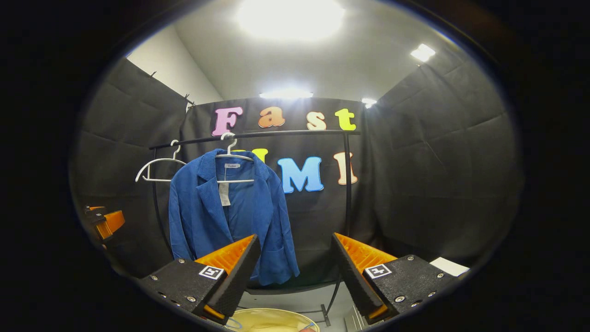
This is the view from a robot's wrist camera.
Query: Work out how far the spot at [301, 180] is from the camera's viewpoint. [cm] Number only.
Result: 115.2
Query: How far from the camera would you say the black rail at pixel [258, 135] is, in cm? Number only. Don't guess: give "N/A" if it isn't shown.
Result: 50.0
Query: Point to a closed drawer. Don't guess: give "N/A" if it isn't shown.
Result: N/A
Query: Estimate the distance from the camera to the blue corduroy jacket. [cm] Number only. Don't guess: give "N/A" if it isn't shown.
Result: 47.7
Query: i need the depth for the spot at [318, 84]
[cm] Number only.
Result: 253.0
